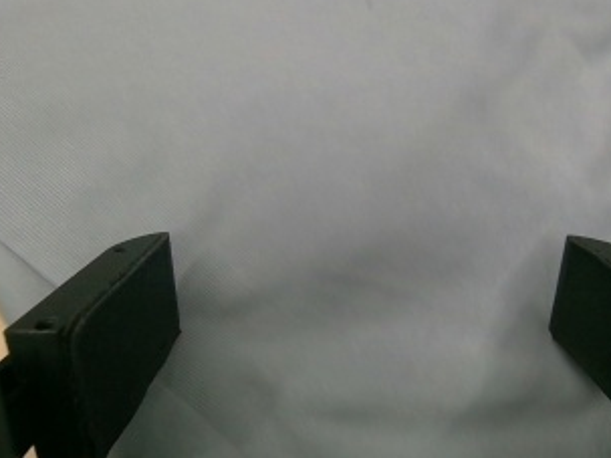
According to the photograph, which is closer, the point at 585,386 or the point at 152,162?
the point at 585,386

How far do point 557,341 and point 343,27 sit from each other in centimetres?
11.6

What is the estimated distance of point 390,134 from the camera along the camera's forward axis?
0.131 m

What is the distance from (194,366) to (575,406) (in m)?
0.093

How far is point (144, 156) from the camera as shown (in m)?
0.130

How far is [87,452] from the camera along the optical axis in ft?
0.216

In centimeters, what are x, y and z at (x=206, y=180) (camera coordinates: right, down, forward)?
(-2.8, -1.4, 12.7)

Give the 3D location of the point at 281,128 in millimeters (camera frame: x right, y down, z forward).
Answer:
(-7, -30, 132)

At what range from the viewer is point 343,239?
0.396ft

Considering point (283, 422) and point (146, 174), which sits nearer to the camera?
point (283, 422)

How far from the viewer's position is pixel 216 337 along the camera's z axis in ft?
0.353

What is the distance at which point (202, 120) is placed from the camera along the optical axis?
13.4 centimetres

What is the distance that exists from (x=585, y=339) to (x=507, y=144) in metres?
0.069

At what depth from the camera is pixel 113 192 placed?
0.413 feet

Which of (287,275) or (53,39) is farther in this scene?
(53,39)

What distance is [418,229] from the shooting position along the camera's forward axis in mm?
122

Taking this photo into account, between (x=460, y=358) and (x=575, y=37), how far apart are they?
0.125m

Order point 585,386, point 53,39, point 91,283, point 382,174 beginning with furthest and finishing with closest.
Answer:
point 53,39 > point 382,174 > point 585,386 > point 91,283

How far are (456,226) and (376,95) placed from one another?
0.158 feet

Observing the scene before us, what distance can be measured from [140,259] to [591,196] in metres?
0.129

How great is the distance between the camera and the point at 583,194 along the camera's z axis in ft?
0.425

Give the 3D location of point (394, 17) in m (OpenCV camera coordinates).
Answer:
(0.031, -0.073, 0.150)

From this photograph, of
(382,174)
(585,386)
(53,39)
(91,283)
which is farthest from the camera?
(53,39)
